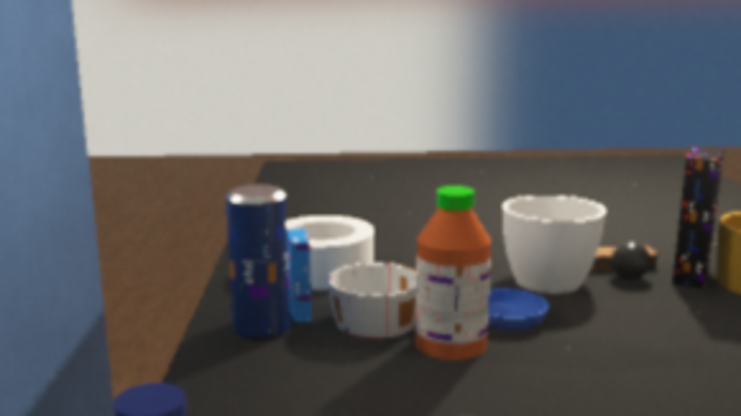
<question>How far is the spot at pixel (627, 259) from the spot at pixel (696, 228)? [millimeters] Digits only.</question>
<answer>71</answer>
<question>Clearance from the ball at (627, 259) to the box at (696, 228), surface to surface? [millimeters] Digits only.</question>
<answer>21</answer>
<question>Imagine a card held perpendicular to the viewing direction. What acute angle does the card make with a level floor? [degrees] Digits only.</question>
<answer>75</answer>
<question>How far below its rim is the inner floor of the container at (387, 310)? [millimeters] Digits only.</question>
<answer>40</answer>
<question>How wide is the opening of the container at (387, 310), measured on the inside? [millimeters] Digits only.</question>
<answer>83</answer>
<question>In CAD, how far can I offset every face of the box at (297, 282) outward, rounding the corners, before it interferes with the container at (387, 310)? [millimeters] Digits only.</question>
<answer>17</answer>
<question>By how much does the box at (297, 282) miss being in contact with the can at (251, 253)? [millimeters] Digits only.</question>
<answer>8</answer>
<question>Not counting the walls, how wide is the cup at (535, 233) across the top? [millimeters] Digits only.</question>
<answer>93</answer>
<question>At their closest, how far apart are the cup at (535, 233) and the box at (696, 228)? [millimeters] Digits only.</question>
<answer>73</answer>
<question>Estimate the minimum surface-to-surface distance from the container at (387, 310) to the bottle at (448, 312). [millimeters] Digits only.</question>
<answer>8</answer>
